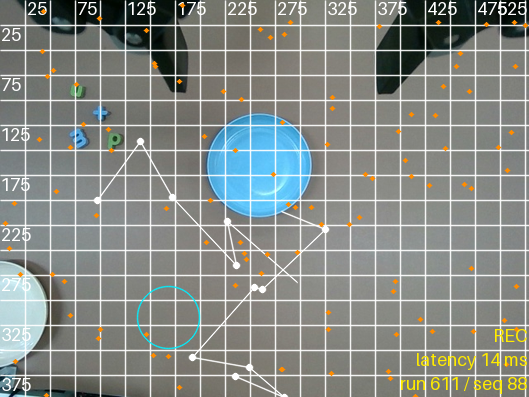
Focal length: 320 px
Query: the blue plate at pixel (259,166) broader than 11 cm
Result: yes
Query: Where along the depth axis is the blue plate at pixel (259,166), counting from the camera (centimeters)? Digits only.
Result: 63.4
